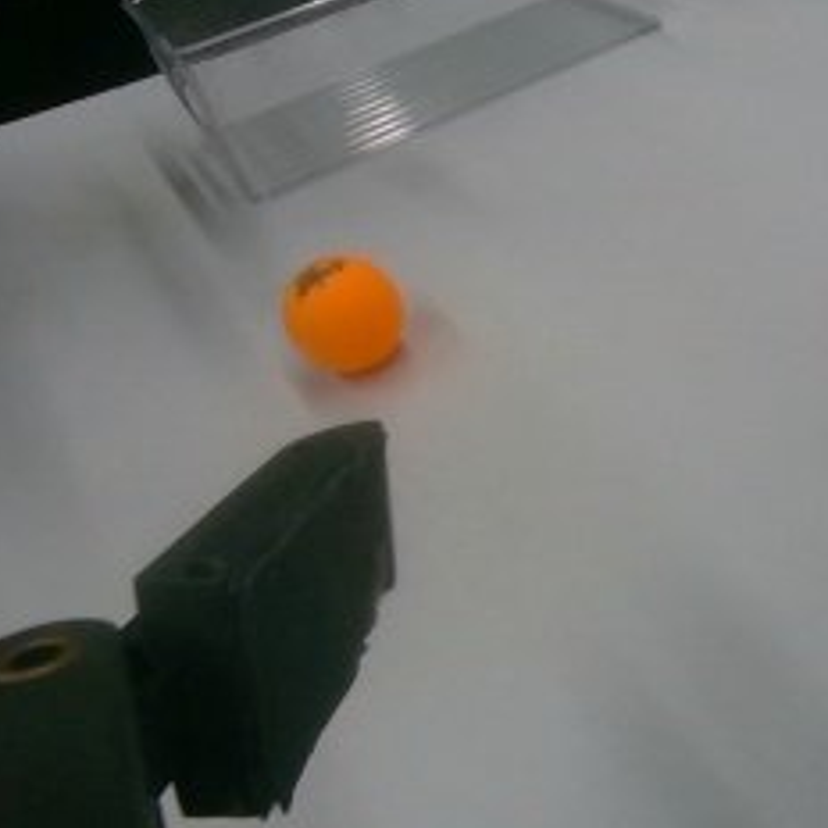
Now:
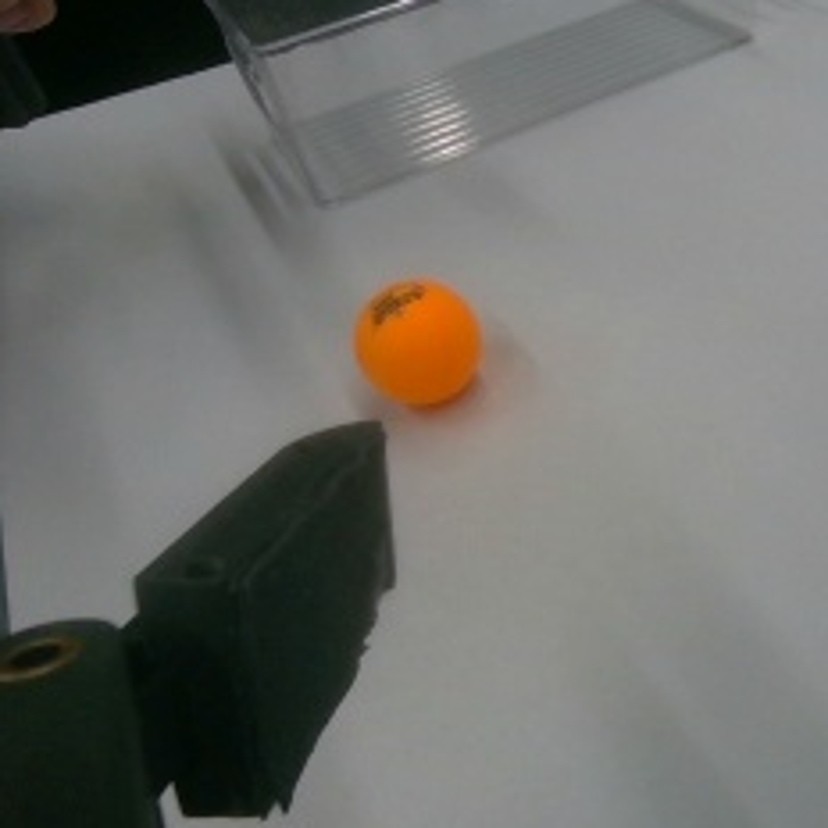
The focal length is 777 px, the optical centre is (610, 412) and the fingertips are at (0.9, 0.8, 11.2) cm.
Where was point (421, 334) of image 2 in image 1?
[343, 304]
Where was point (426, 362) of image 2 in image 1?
[350, 330]
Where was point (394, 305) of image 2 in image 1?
[316, 277]
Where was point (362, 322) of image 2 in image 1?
[288, 297]
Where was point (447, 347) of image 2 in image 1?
[370, 316]
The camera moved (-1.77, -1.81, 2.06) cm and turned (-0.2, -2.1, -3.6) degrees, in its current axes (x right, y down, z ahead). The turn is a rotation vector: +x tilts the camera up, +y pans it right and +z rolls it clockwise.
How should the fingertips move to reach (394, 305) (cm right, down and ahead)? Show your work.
Match in image 1: (316, 277)
Lens distortion: small
Corrected for the turn = (316, 277) rotated by (0.2, 2.1, 3.6) degrees = (357, 259)
Parallax in y = 259 - 305 = -46 px
Pixels from centre = 259 - 412 = -153 px
Depth = (focal length * move down - pixels from centre * move ahead) / parallax = (777 * (-1.81) - (-153) * 2.06) / (-46) = (-1406.37 - (-315.18)) / (-46) = -1091.19 / (-46) = 23.7 cm
Right of the camera = (x - centre x) * depth / focal length = (394 - 610) * 23.7 / 777 = -6.6 cm
Down from the camera = (y - centre y) * depth / focal length = (305 - 412) * 23.7 / 777 = -3.3 cm
From the fingertips = (right, down, depth) - fingertips = (-6.6, -3.3, 23.7) - (0.9, 0.8, 11.2) = (-7.5, -4.1, 12.5) cm
Between the fingers? no
